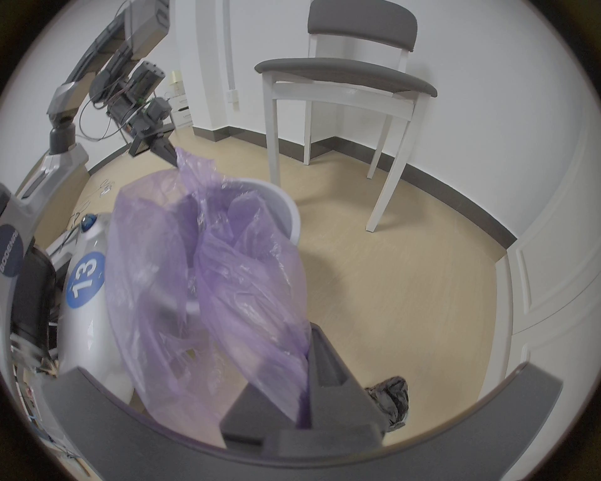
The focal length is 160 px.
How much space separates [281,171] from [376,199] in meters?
0.460

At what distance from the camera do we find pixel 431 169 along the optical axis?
2.047 feet

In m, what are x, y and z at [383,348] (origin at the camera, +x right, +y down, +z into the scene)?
(0.190, 0.245, 0.304)

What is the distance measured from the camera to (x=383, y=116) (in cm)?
62.7

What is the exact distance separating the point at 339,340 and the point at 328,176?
669 millimetres

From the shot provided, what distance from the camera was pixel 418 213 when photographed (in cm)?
59.4

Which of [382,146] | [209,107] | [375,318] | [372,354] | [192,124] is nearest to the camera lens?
[372,354]

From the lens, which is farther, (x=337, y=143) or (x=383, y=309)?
(x=337, y=143)

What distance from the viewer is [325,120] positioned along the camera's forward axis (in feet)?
2.433

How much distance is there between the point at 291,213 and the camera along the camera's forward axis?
20.9 cm

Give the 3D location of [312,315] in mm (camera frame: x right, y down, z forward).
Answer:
(29, 173, 358)

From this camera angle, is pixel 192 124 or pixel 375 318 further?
pixel 192 124

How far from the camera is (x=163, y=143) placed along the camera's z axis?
0.212 meters

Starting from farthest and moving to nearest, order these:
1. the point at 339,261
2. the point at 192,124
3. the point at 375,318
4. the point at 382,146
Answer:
the point at 192,124
the point at 382,146
the point at 339,261
the point at 375,318

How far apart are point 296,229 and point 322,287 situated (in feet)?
0.823

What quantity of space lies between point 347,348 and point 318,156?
918 millimetres

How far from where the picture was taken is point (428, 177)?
2.150 ft

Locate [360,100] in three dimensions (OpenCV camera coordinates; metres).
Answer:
(0.124, -0.288, 0.256)

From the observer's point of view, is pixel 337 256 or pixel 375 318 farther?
pixel 337 256

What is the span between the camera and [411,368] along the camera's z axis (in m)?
0.267

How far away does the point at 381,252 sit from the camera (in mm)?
467

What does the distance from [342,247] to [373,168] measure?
0.477m

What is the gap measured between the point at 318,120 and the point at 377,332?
908 mm
